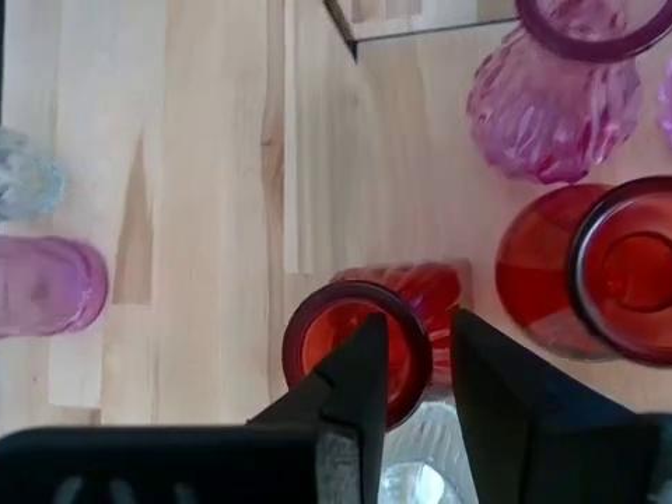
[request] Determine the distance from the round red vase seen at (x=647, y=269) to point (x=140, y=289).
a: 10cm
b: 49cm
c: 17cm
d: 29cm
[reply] d
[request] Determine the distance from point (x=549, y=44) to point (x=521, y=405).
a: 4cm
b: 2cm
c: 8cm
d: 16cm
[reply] c
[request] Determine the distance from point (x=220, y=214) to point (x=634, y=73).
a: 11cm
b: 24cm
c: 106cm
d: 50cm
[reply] b
